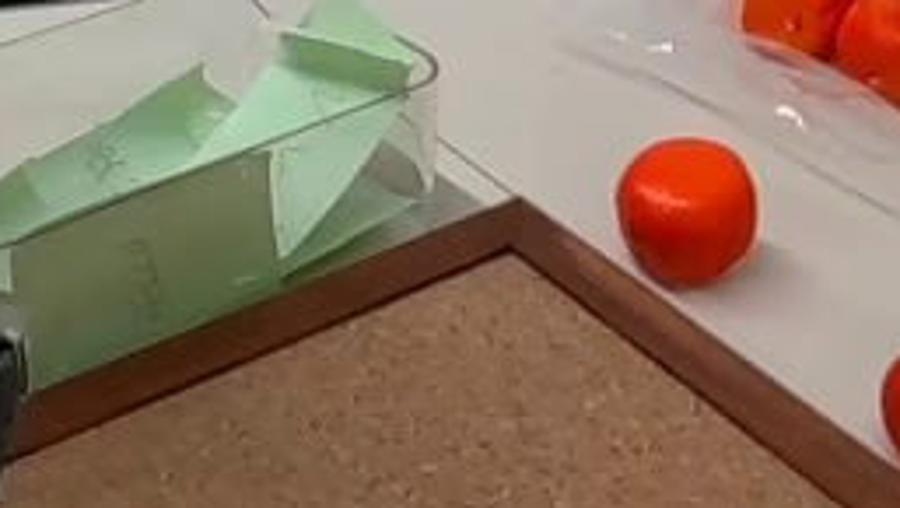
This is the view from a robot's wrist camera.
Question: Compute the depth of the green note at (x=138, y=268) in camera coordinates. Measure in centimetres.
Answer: Roughly 35.5 centimetres.

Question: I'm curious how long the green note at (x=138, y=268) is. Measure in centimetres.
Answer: Estimated 7.3 centimetres.

